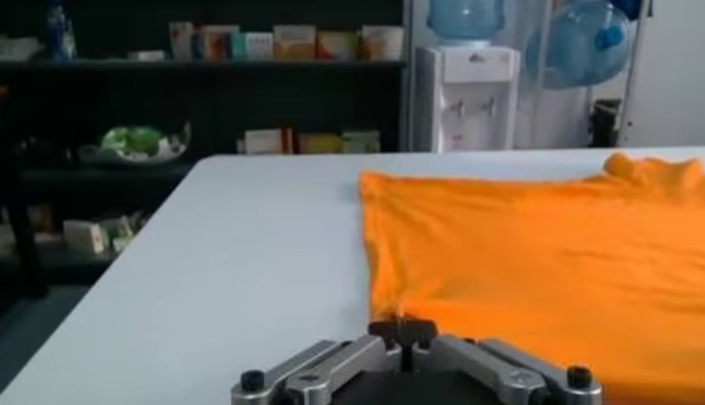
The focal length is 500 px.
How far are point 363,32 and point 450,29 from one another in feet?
1.016

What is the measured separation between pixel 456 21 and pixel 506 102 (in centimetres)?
31.7

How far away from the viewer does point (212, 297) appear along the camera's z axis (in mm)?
396

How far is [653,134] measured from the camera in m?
2.110

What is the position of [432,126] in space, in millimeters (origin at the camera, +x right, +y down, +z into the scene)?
(273, -256, 1677)

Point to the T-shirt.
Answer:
(612, 266)

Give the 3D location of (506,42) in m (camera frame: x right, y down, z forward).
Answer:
(0.580, -0.601, 1.851)

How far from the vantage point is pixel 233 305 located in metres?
0.384

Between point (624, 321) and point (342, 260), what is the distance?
23.3 centimetres

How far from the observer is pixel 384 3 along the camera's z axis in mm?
1849

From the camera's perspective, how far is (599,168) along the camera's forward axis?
684 mm

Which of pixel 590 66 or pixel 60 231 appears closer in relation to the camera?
pixel 590 66

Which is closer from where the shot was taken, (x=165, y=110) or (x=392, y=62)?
(x=392, y=62)

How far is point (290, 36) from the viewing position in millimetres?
1799

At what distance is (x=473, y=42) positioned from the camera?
5.497ft

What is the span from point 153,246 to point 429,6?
4.829 ft

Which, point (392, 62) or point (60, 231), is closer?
point (392, 62)

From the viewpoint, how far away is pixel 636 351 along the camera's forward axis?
31.7cm
